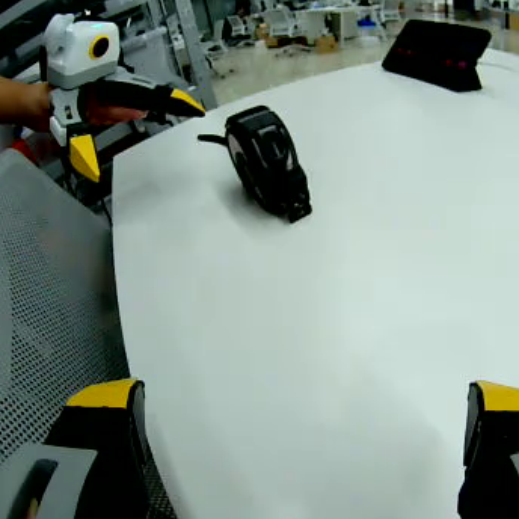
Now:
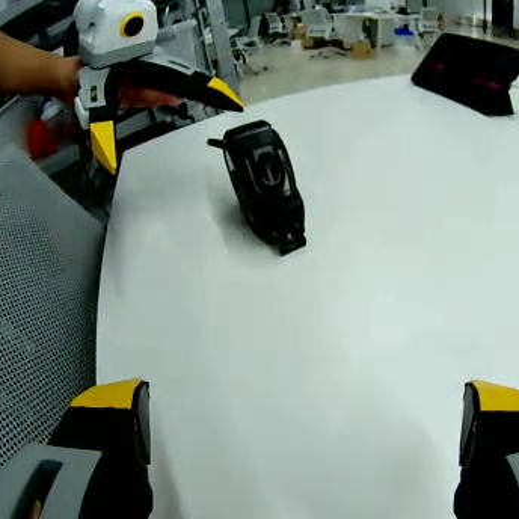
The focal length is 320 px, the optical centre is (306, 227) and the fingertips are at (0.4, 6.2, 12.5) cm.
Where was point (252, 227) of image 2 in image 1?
[260, 202]
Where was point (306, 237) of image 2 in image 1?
[312, 205]
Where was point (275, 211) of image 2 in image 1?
[281, 185]
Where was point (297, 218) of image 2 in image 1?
[302, 189]
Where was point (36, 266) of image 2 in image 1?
[48, 266]
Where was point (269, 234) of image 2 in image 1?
[278, 206]
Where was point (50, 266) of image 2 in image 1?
[61, 266]
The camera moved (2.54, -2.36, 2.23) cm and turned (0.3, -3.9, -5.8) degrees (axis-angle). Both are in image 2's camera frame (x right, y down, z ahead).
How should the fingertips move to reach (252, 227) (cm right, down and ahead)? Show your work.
In image 1: (260, 202)
Lens distortion: small
Corrected for the turn = (260, 202) rotated by (-0.3, 3.9, 5.8) degrees = (285, 200)
Shift in x = 285 - 252 = 33 px
Pixels from centre = 285 - 306 = -21 px
Depth = (focal length · move right - pixels from centre · move ahead) / shift = (320 · 2.54 - (-21) · 2.23) / 33 = (812.8 - (-46.83)) / 33 = 859.63 / 33 = 26.0 cm
Right of the camera = (x - centre x) · depth / focal length = (252 - 306) · 26.0 / 320 = -4.4 cm
Down from the camera = (y - centre y) · depth / focal length = (227 - 227) · 26.0 / 320 = 0.0 cm
Offset = (right, down, depth) - fingertips = (-4.4, 0.0, 26.0) - (0.4, 6.2, 12.5) = (-4.8, -6.2, 13.5) cm
Is that point where the fingertips would close? no
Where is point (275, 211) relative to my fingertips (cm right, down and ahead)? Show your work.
In image 1: (281, 185)
Lens distortion: small
Corrected for the turn = (281, 185) rotated by (-0.3, 3.9, 5.8) degrees = (307, 186)
Shift in x = 307 - 275 = 32 px
Pixels from centre = 307 - 306 = 1 px
Depth = (focal length · move right - pixels from centre · move ahead) / shift = (320 · 2.54 - 1 · 2.23) / 32 = (812.8 - 2.23) / 32 = 810.57 / 32 = 25.3 cm
Right of the camera = (x - centre x) · depth / focal length = (275 - 306) · 25.3 / 320 = -2.5 cm
Down from the camera = (y - centre y) · depth / focal length = (211 - 227) · 25.3 / 320 = -1.3 cm
Offset = (right, down, depth) - fingertips = (-2.5, -1.3, 25.3) - (0.4, 6.2, 12.5) = (-2.9, -7.5, 12.8) cm
Is that point where the fingertips would close? no
